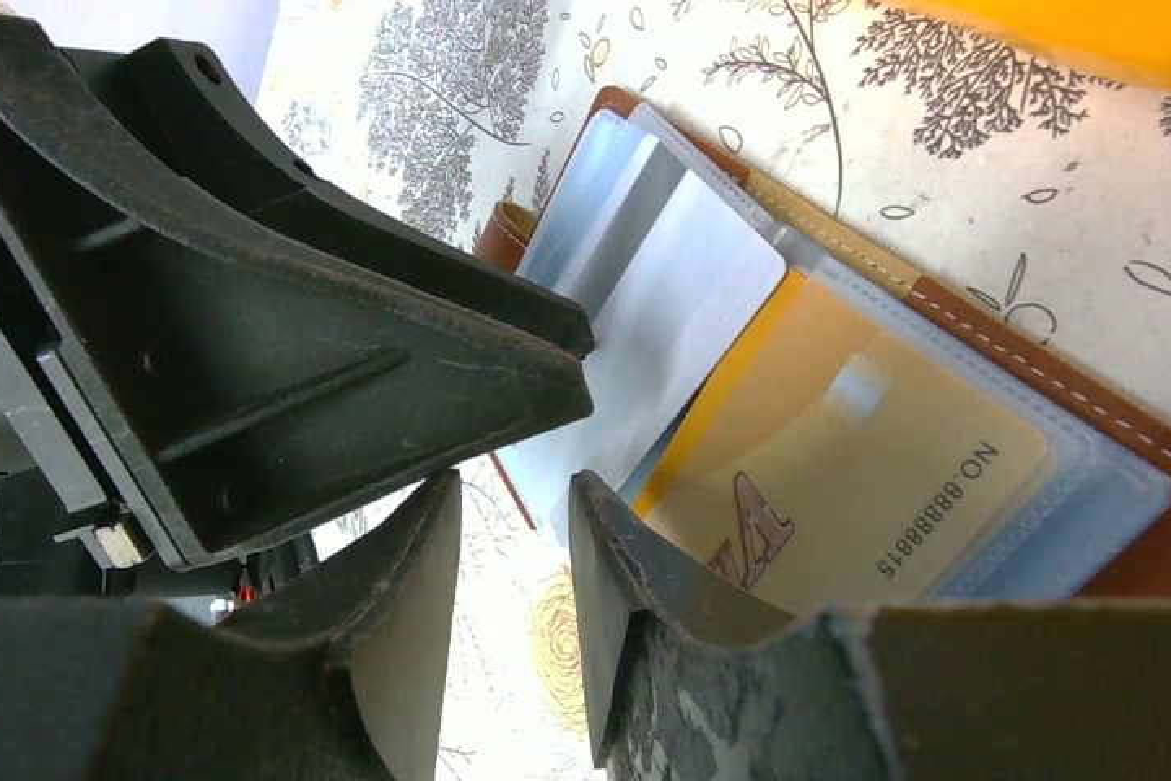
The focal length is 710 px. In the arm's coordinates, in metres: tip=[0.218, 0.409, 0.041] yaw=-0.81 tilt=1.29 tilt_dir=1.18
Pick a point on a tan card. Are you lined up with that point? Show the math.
Tan card: at (843, 464)
Spot straight below the gripper: (629, 490)
Gap right in the picture ≈ 0.059 m
Gap up in the picture ≈ 0.001 m
Picture right, in the arm's axes = (cos(yaw), sin(yaw)) = (cos(-0.81), sin(-0.81)) = (0.689, -0.724)
Picture up, in the arm's axes = (-sin(yaw), cos(yaw)) = (0.724, 0.689)
Move = gap right × picture right + gap up × picture up = 0.059 × (0.689, -0.724) + 0.001 × (0.724, 0.689) = (0.041, -0.042) m
Goal = tip + move = (0.218, 0.409) + (0.041, -0.042) = (0.259, 0.367) m
Length of the move = √(0.041² + (-0.042)²) = 0.059 m
Lined up (within 0.02 m)? 0.059 ≥ 0.02, so no
